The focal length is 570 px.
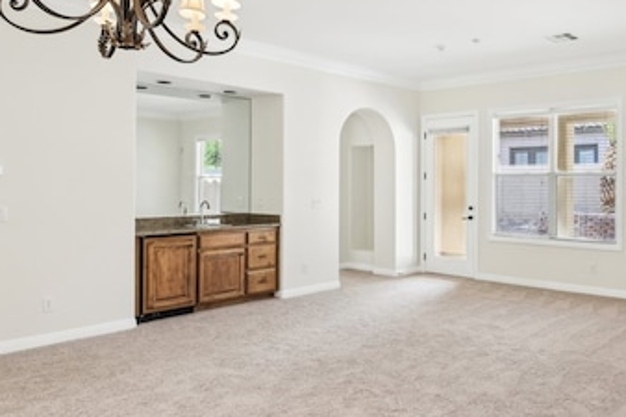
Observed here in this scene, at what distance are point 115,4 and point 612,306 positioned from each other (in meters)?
5.53

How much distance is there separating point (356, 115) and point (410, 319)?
13.5 ft

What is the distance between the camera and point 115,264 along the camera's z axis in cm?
565

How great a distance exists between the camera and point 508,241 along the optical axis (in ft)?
24.5

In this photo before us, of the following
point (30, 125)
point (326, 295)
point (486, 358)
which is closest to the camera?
point (486, 358)

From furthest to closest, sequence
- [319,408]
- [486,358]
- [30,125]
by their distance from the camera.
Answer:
[30,125], [486,358], [319,408]

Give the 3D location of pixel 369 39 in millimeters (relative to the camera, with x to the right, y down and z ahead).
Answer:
(625, -1810, 6080)

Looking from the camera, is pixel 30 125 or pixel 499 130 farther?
pixel 499 130

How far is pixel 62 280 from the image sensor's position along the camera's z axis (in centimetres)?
531

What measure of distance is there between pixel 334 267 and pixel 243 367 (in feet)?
10.6

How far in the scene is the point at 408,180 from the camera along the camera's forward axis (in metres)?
8.43

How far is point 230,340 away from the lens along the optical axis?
5.16 m

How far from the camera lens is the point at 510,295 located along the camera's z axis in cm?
663

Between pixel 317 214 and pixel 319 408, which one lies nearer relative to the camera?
pixel 319 408

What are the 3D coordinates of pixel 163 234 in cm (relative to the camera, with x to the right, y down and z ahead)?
(-143, 25, 604)

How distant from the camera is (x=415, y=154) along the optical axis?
8.51 meters

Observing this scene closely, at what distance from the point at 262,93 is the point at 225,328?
110 inches

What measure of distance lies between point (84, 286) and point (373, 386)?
2.91 metres

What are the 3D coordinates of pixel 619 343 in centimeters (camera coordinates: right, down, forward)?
(257, 114, 450)

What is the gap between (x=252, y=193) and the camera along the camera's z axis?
24.2ft

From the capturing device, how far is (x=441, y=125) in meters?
8.22

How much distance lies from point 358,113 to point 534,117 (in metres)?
2.65

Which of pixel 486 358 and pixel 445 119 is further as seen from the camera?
pixel 445 119
